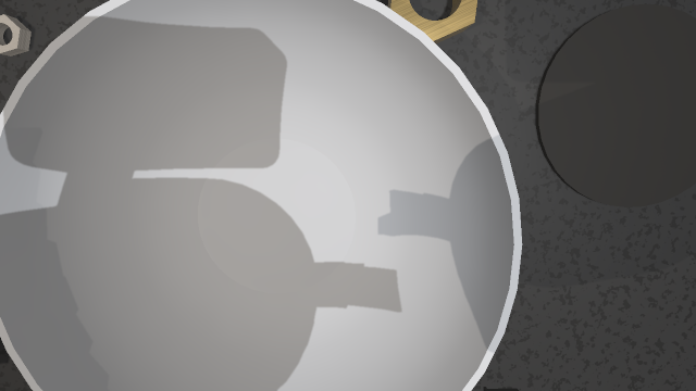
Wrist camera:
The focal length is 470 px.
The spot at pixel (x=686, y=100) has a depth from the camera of 23.6 cm.
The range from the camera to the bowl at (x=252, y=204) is 24.0 cm.
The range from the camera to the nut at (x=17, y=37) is 22.3 cm.
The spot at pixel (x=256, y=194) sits 23.9 cm from the camera.
